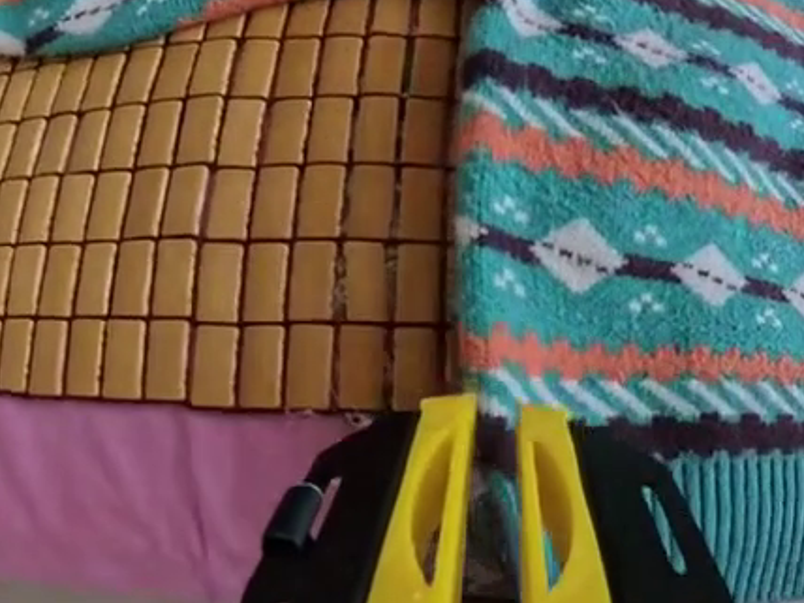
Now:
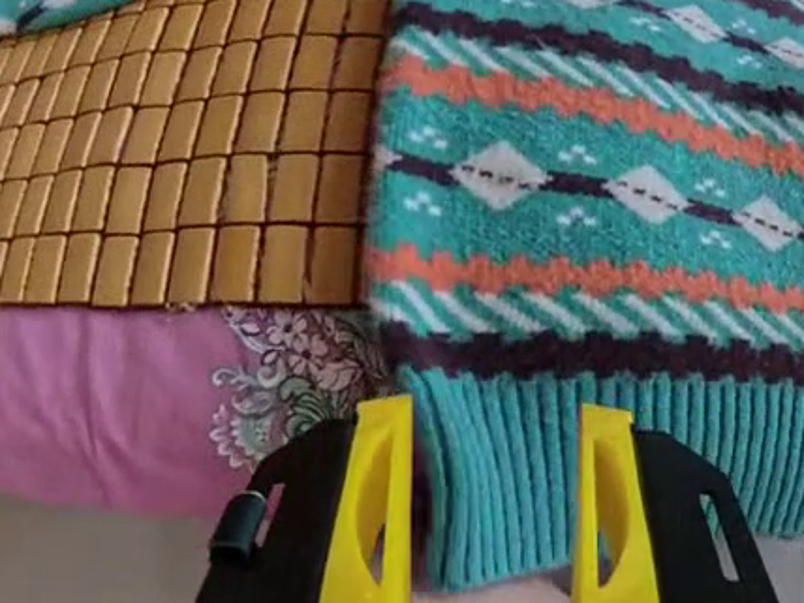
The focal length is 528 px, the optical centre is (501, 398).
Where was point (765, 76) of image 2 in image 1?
out of view
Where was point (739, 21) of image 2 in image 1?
[792, 81]
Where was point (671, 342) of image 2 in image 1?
[728, 422]
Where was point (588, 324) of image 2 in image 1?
[655, 409]
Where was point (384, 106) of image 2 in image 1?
[464, 171]
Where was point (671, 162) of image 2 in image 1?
[732, 238]
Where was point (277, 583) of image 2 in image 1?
on the gripper
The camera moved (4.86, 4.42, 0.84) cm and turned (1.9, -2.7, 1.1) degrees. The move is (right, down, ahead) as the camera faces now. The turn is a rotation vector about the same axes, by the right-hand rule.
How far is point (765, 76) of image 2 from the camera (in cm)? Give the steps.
In image 1: out of view, so can't triangulate
Depth ≈ 28.0 cm
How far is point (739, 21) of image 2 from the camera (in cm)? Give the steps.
In image 1: (792, 81)
Lens distortion: too large to triangulate
Depth ≈ 28.6 cm
